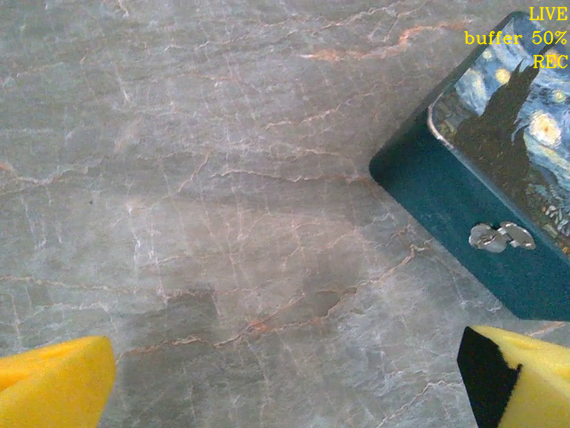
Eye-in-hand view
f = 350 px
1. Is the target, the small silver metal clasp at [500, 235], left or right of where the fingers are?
right
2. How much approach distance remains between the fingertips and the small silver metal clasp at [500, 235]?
roughly 11.3 centimeters
